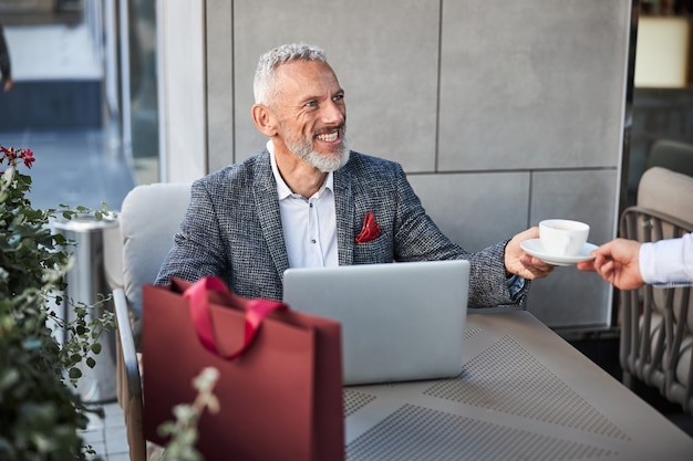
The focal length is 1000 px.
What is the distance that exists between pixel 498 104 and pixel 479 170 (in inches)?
10.6

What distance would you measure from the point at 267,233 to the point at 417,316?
781mm

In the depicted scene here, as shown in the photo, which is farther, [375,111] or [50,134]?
[50,134]

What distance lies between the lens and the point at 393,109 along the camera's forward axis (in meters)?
3.79

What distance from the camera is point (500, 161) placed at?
396cm

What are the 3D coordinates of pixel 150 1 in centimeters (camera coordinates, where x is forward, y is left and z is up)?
(516, 101, 118)

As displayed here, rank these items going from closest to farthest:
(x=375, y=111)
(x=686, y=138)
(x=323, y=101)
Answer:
(x=323, y=101) → (x=375, y=111) → (x=686, y=138)

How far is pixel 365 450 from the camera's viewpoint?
6.00 ft

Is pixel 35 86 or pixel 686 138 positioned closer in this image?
pixel 686 138

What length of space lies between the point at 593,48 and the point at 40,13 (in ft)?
52.1

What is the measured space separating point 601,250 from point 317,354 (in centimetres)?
99

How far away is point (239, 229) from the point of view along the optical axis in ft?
8.89

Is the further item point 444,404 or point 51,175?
point 51,175

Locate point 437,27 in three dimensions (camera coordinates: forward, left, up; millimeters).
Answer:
(3770, -344, 766)

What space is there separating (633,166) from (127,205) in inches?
92.9

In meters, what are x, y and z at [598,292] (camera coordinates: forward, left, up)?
(4.21, -1.06, -0.26)

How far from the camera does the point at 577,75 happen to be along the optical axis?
13.0ft

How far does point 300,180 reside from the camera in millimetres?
2824

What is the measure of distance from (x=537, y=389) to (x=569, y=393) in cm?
7

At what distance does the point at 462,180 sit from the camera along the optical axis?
3922mm

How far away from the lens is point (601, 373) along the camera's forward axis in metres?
2.19

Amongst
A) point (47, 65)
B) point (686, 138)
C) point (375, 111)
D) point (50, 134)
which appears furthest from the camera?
point (47, 65)

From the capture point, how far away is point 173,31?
4230 millimetres
